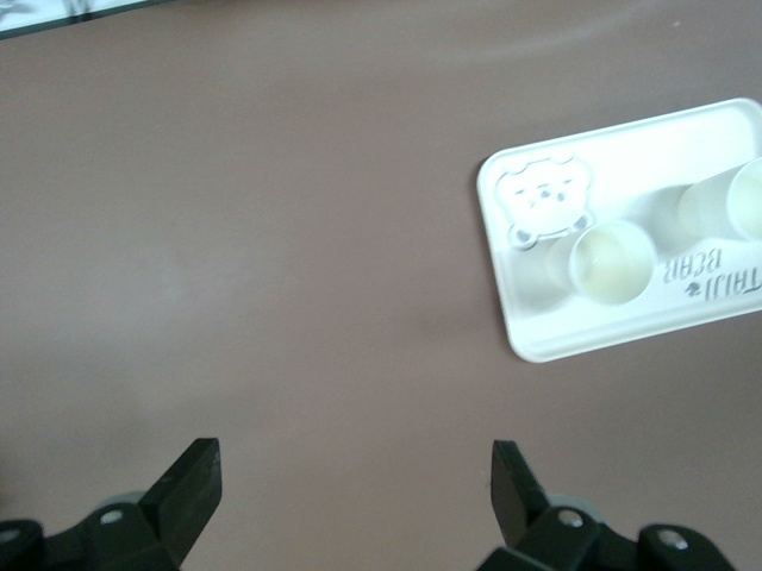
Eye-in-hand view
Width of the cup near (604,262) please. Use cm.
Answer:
About 10.1 centimeters
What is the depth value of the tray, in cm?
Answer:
About 48.1 centimeters
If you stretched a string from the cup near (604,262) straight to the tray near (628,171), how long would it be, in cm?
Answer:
About 9.8 centimeters
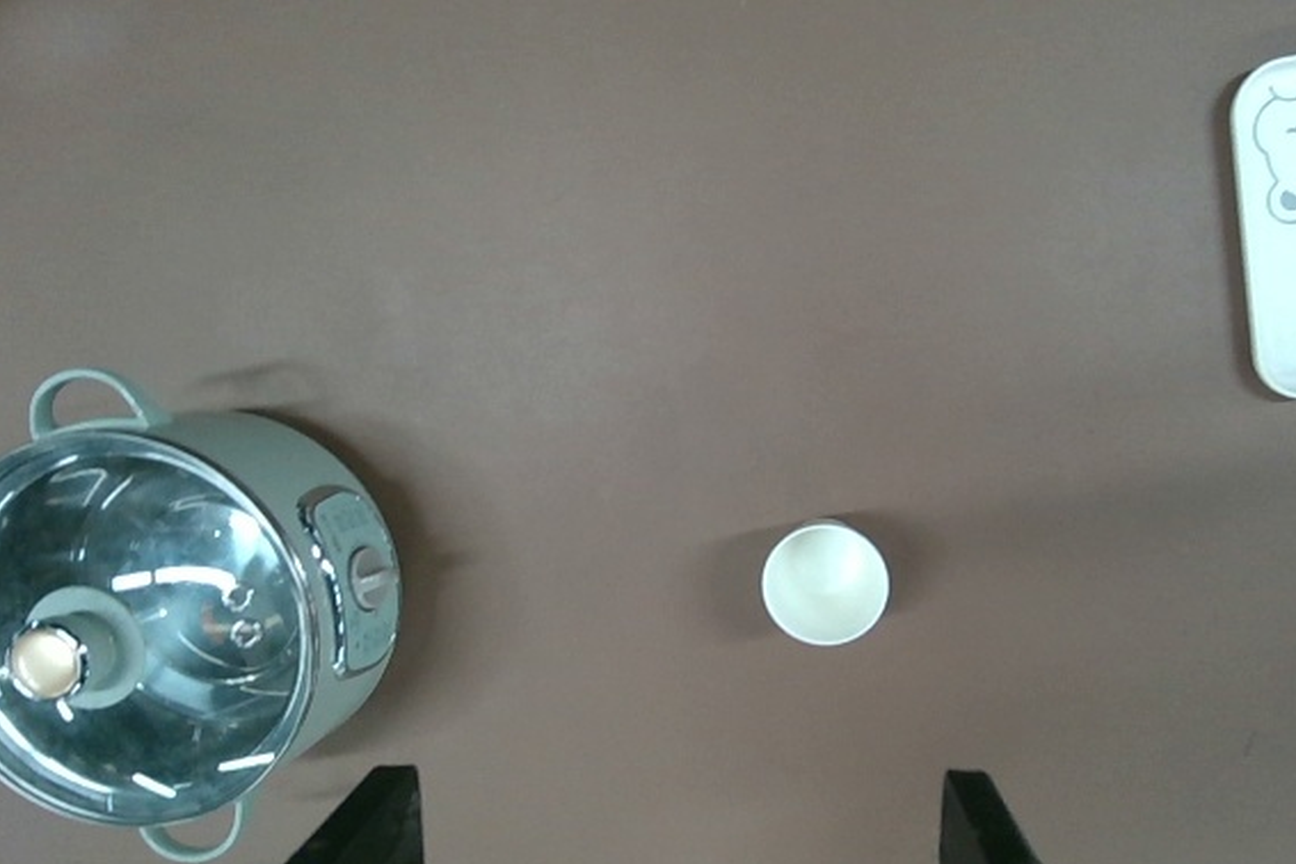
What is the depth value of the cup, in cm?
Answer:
About 54.9 centimeters
